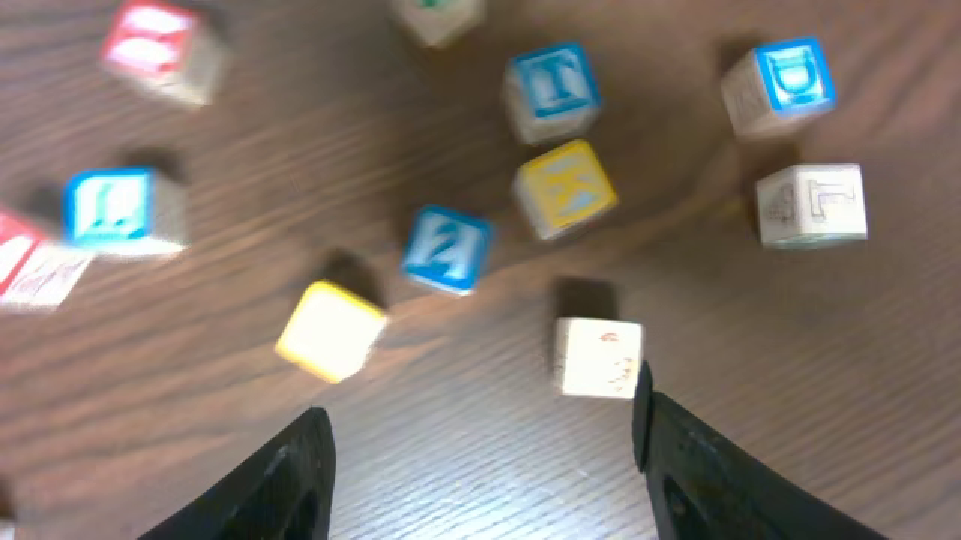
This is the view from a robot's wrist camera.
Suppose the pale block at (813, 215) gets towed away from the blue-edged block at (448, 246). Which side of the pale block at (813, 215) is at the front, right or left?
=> Right.
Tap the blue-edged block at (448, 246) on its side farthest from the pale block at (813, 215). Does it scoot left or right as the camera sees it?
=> Right.
